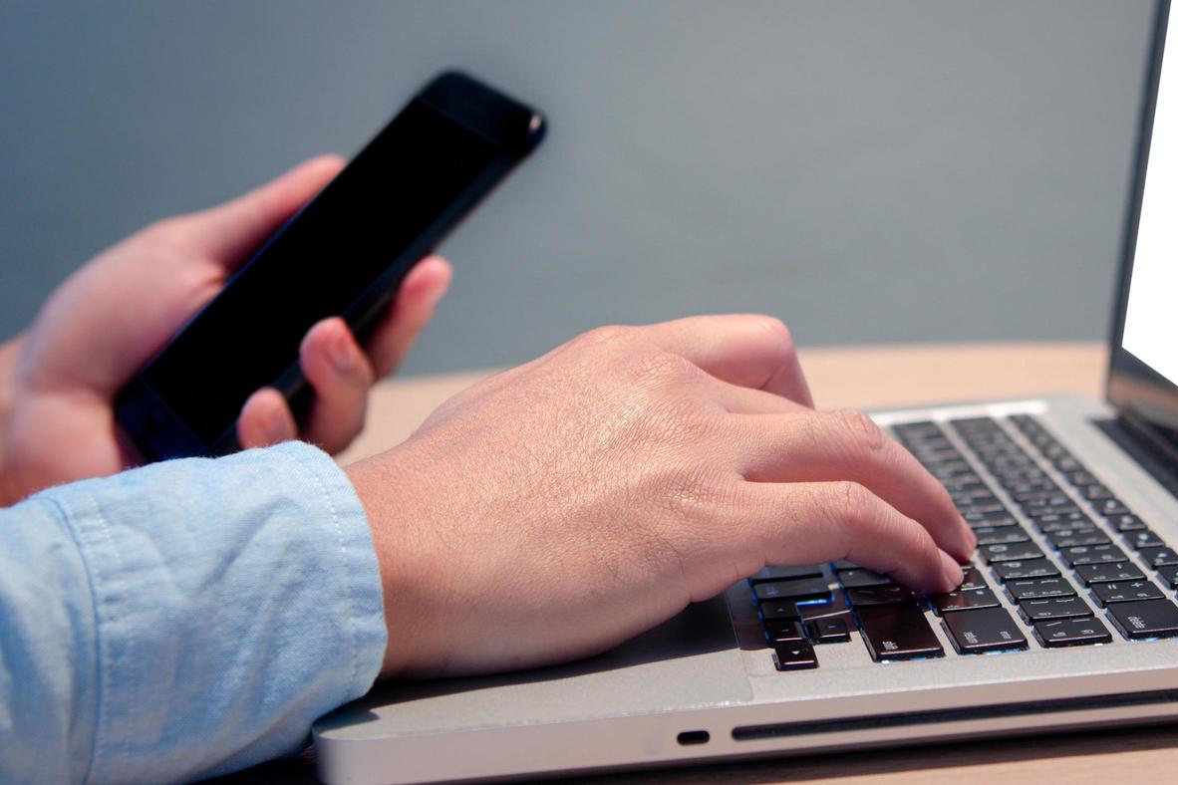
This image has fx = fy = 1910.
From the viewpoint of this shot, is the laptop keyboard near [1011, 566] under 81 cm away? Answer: yep
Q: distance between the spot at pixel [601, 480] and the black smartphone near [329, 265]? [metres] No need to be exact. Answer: approximately 0.21 m
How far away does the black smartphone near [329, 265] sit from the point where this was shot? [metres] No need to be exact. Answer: approximately 0.57 m
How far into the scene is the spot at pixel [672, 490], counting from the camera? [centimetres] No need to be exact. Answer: approximately 39 cm
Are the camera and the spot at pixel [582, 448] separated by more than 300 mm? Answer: yep
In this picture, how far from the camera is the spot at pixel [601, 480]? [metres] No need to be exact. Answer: approximately 0.39 m
